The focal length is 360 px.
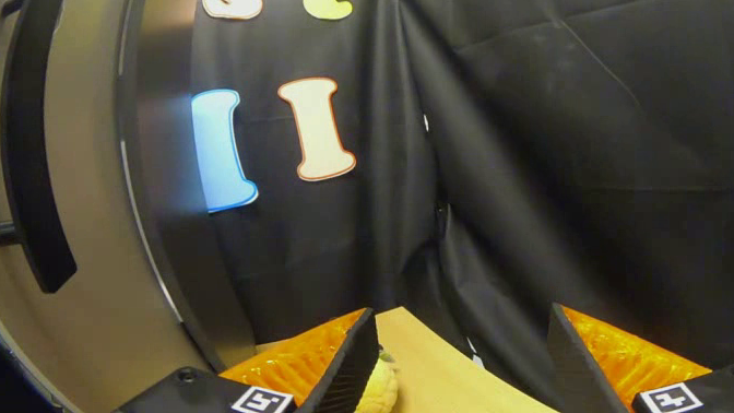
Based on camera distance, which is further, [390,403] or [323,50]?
[323,50]

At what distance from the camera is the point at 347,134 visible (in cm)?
94.2

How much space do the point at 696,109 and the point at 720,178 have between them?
135mm

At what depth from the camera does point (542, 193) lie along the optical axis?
2.311 ft

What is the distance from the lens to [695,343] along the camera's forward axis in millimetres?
398

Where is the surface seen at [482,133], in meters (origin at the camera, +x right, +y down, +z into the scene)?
(0.288, -0.208, 0.820)

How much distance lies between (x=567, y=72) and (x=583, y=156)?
192 millimetres

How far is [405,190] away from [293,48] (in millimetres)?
569

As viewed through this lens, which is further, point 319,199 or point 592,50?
point 319,199

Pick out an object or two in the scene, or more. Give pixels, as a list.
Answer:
- pale door [89,203]
- dark handle [34,116]

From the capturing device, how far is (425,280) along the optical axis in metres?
1.06

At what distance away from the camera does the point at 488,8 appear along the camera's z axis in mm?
659

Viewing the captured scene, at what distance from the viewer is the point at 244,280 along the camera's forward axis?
2.627 feet

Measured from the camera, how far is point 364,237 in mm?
975

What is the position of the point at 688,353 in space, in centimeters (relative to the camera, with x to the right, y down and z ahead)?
(59.9, 38.1, 41.2)

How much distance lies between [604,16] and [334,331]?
2.182 feet

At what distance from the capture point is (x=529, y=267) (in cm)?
77.0

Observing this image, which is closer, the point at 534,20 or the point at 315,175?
the point at 534,20
